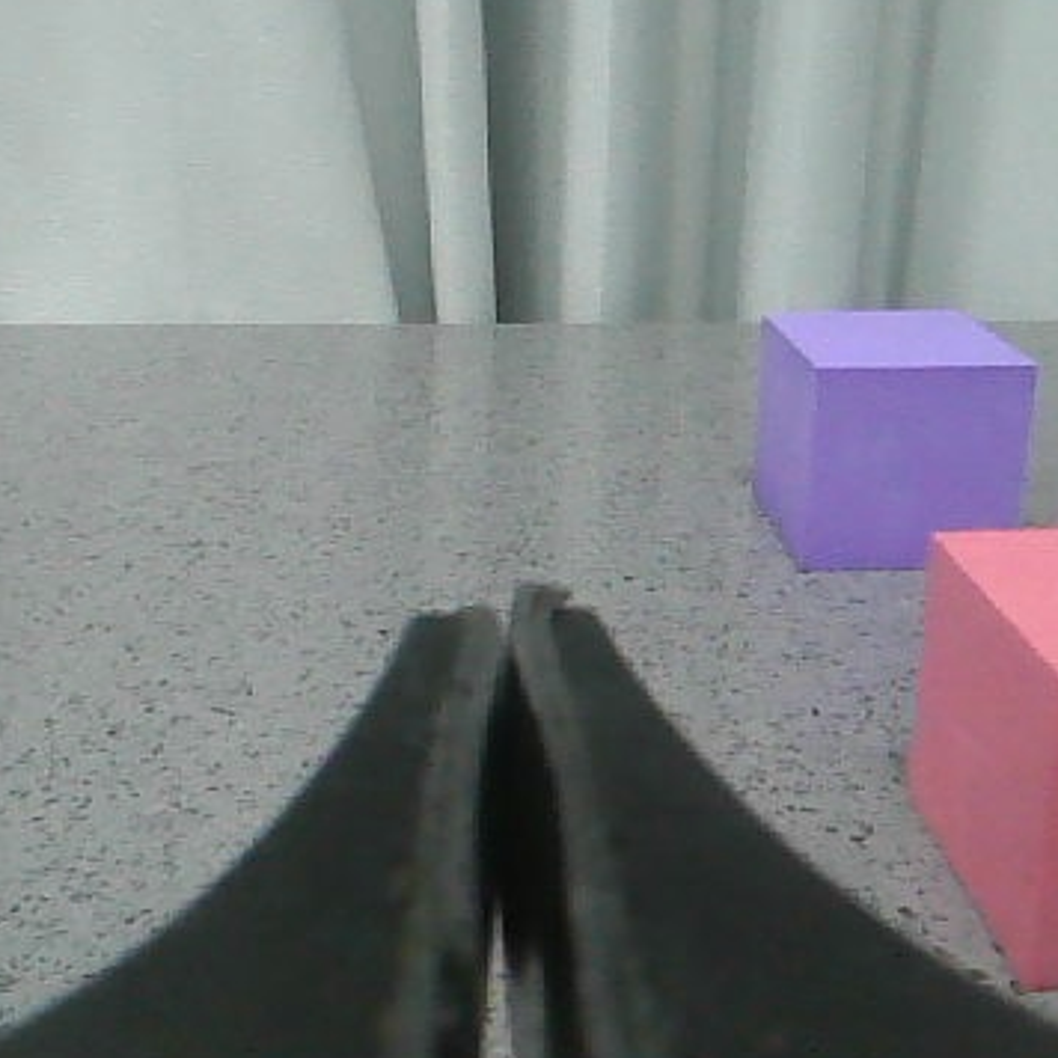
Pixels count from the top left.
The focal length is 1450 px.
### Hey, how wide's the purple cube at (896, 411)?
That'd be about 7.9 cm.

